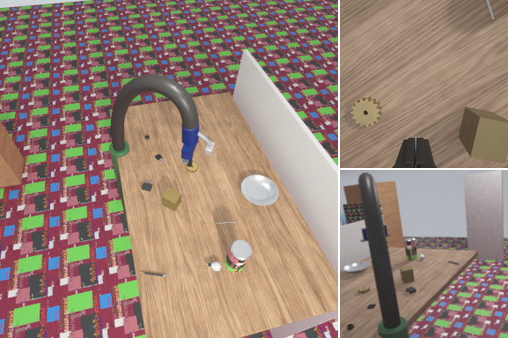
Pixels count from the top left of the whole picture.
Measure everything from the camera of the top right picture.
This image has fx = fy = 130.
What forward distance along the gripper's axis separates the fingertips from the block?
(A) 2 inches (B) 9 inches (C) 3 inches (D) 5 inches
(C)
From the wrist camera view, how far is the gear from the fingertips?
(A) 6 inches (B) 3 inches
(A)
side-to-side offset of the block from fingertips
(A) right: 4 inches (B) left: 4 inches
(A)
